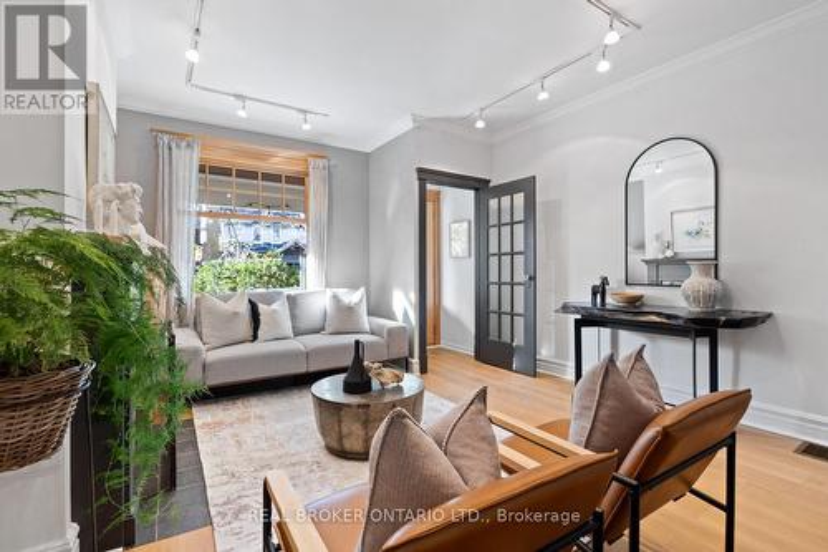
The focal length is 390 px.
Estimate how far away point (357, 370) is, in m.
2.48
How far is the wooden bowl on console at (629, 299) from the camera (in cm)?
331.7
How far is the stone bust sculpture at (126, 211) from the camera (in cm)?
173.3
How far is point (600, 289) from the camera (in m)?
3.45
